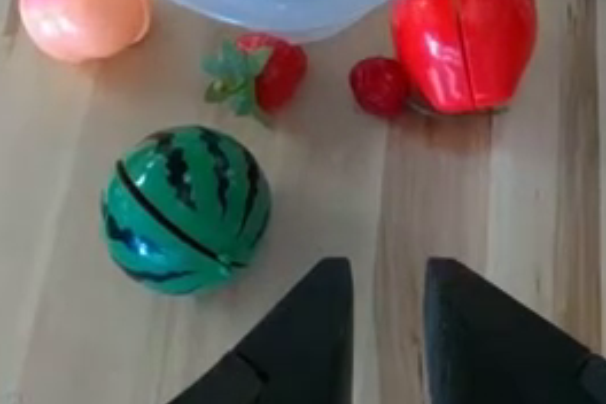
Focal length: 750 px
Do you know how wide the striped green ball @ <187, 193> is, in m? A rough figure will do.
0.06 m.
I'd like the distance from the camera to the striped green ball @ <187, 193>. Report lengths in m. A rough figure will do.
0.25 m.
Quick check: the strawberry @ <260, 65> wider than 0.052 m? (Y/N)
N.
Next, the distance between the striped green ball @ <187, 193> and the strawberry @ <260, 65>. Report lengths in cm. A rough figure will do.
8 cm.
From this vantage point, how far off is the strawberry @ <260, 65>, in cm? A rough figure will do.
30 cm.
